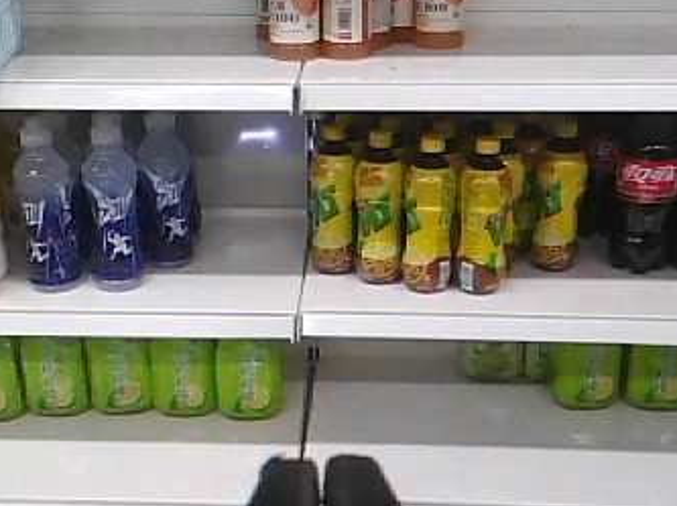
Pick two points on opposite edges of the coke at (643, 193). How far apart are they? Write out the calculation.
True size ≈ 7.5 cm
Endpoints: (616, 191), (675, 196)
Size in the image = √((675 − 616)² + (196 − 191)²) = 59 px
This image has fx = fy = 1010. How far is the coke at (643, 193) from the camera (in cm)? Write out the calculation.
Distance = focal length × true size / size in the image = 1010 × 7.5 / 59 = 128.4 cm
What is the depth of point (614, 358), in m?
1.483
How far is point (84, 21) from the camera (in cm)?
146.8
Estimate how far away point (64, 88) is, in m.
1.161
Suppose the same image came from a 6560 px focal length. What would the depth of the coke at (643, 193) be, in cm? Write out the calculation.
Distance = focal length × true size / size in the image = 6560 × 7.5 / 59 = 833.9 cm
